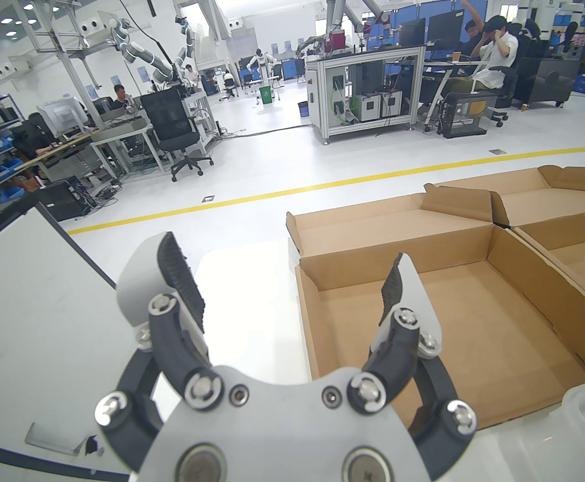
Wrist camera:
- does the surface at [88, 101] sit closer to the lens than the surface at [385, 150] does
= no
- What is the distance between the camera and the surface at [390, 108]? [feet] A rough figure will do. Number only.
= 9
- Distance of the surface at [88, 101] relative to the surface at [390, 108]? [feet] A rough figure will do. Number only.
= 14
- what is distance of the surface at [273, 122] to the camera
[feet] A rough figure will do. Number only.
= 14
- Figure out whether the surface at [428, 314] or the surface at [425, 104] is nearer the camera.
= surface at [428, 314]
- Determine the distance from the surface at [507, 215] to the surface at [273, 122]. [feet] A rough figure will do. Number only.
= 15
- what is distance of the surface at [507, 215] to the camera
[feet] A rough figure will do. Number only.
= 1
